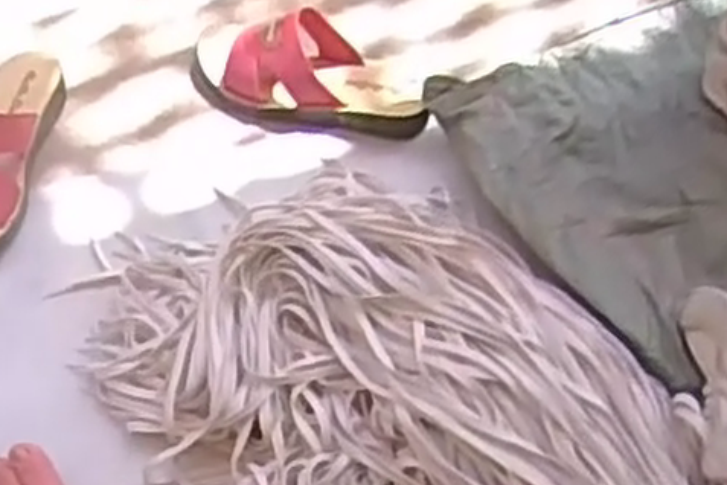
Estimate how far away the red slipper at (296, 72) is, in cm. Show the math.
Opposite edges: (191, 62), (422, 88)
Actual size across the view ≈ 21.6 cm
Size in pixels = √((422 − 191)² + (88 − 62)²) = 232 px
Focal length ≈ 1140 px
Depth = focal length × actual size ÷ size in pixels = 1140 × 21.6 ÷ 232 = 106.1 cm
